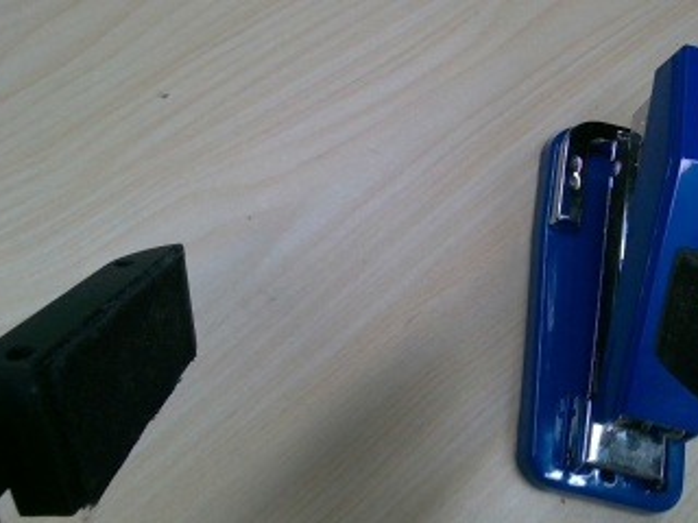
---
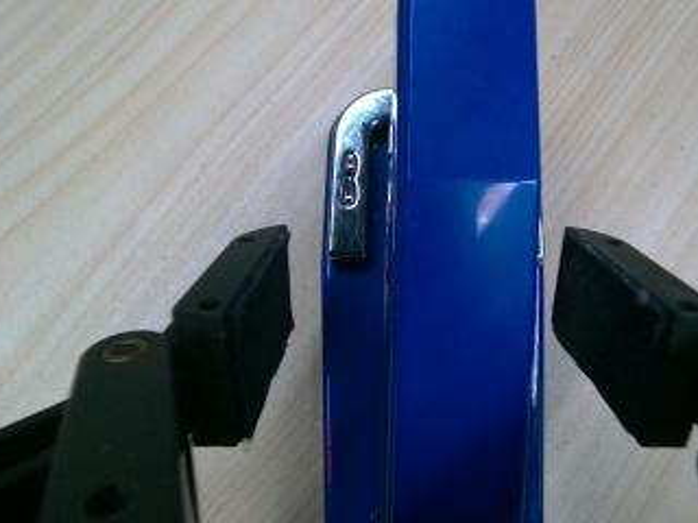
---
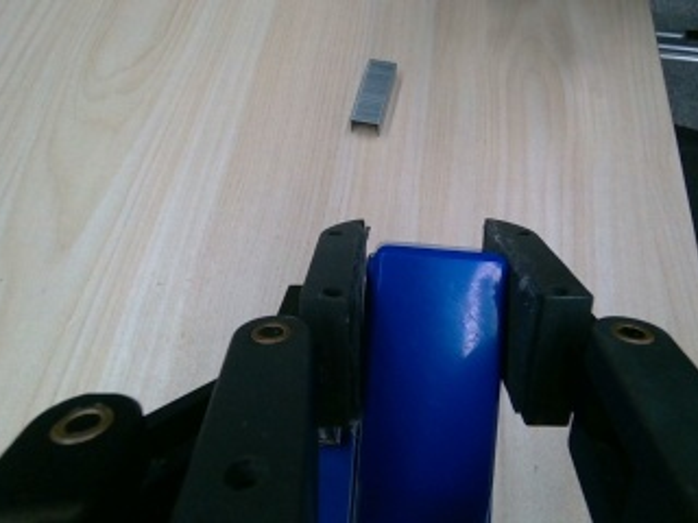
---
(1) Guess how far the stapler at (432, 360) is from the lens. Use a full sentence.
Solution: Along the camera's viewing axis, the stapler at (432, 360) is 79 mm out.
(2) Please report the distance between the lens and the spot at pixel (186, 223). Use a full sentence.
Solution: The range from the camera to the spot at pixel (186, 223) is 189 mm.
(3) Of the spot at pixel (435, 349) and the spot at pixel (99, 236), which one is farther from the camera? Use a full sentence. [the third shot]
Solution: Looking at the spot at pixel (99, 236) and the spot at pixel (435, 349), the one further back is the spot at pixel (99, 236).
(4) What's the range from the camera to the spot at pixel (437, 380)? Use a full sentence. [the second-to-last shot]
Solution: The depth at the spot at pixel (437, 380) is 73 mm.
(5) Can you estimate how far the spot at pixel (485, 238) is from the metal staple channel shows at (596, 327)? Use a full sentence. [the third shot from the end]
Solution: distance from the metal staple channel shows at (596, 327) to the spot at pixel (485, 238) is roughly 50 mm
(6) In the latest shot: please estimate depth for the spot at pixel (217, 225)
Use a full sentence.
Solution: Seen from the camera, the spot at pixel (217, 225) lies at a depth of 188 mm.
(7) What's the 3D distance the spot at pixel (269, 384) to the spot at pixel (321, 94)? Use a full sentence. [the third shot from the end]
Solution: The spot at pixel (269, 384) and the spot at pixel (321, 94) are 116 mm apart.
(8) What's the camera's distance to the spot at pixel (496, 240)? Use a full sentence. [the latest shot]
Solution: The distance from the camera to the spot at pixel (496, 240) is 90 mm.
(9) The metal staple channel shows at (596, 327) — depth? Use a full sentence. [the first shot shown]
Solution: Measured from the camera, the metal staple channel shows at (596, 327) are 147 mm away.
